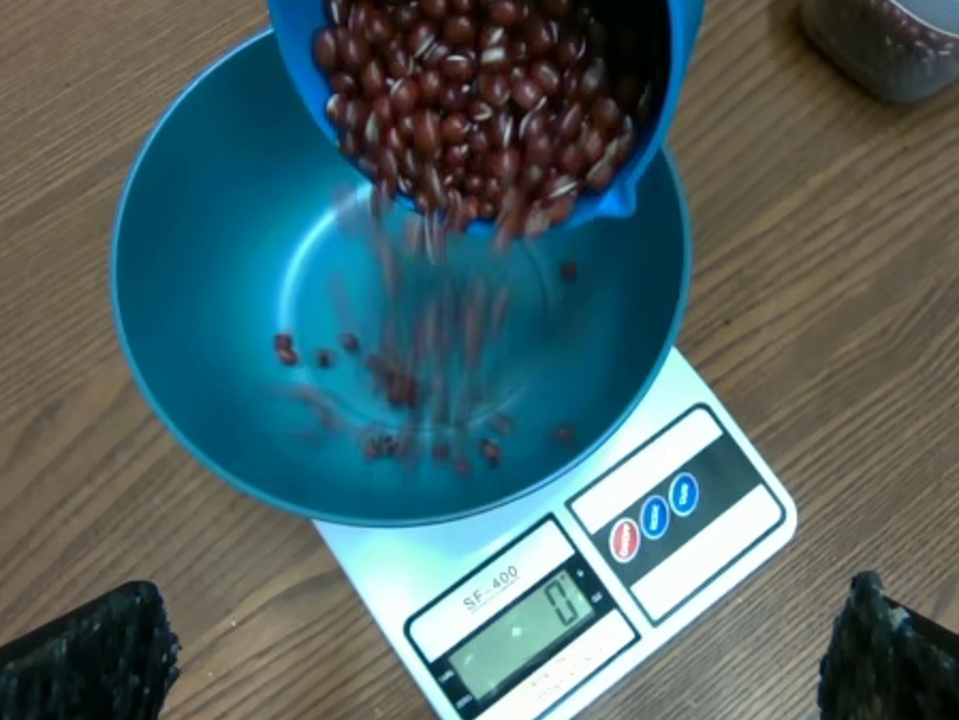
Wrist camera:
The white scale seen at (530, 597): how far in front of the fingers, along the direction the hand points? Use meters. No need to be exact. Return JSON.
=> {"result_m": 0.12}
